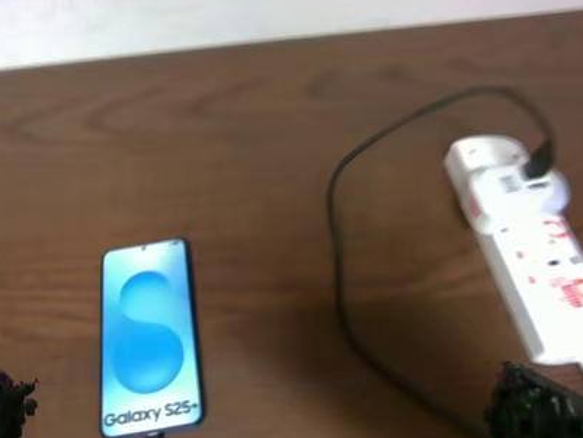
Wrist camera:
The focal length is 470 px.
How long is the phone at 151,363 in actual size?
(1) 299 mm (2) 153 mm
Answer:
(2)
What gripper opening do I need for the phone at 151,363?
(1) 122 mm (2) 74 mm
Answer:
(2)
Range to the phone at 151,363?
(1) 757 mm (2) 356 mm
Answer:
(2)
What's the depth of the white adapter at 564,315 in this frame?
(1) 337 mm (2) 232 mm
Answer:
(1)
